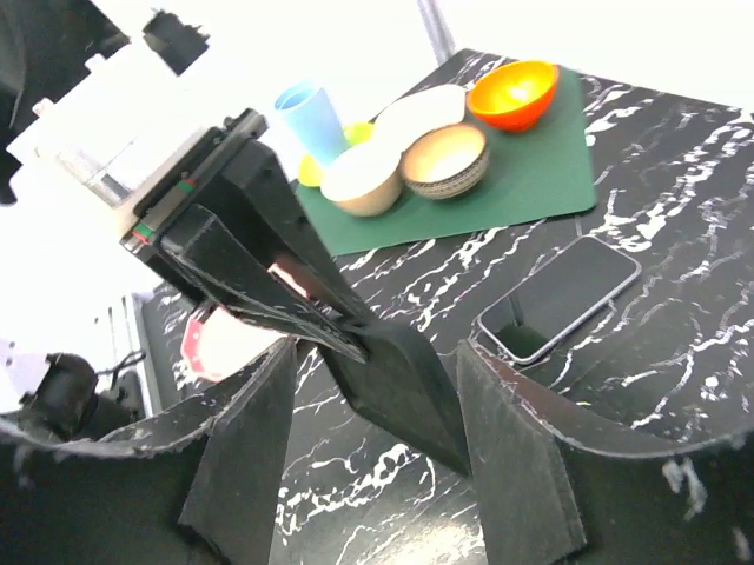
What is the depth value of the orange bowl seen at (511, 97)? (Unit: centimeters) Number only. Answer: 62.3
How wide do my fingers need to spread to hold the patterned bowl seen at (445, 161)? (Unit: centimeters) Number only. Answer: 10.7
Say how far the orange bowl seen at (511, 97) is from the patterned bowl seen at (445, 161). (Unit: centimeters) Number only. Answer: 13.6
